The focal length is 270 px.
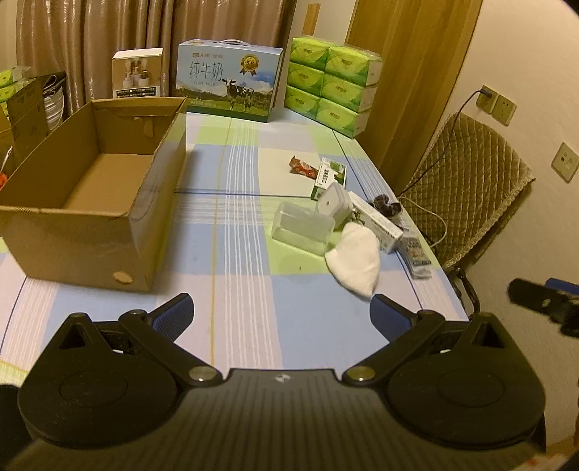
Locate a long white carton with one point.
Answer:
(376, 226)

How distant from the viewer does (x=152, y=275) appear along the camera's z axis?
309mm

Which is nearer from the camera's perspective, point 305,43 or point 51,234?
point 51,234

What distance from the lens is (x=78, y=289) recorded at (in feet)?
0.89

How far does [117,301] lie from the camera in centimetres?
27.9

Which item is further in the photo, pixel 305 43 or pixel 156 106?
pixel 305 43

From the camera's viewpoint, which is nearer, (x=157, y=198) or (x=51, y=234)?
(x=51, y=234)

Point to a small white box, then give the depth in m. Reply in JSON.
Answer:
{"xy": [137, 74], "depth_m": 0.528}

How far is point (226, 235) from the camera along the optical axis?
1.305 feet

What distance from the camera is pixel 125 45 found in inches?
42.49

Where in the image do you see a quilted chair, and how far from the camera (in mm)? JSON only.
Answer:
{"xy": [466, 188], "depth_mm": 755}

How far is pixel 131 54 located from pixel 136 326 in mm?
721

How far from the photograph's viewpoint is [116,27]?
1.00 meters

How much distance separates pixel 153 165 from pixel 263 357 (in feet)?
0.82

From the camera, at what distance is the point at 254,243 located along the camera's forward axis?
0.40 metres

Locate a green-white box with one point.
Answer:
(329, 176)

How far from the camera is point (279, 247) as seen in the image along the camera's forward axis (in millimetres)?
400

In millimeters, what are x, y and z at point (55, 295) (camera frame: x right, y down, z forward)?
(-299, 85, 253)

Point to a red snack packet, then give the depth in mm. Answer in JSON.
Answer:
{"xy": [300, 167], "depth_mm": 544}

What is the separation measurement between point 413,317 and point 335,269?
0.27 m

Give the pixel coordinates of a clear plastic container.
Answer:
(302,228)

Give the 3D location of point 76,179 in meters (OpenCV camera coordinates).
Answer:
(-0.390, -0.096, 0.397)

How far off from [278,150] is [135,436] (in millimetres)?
618
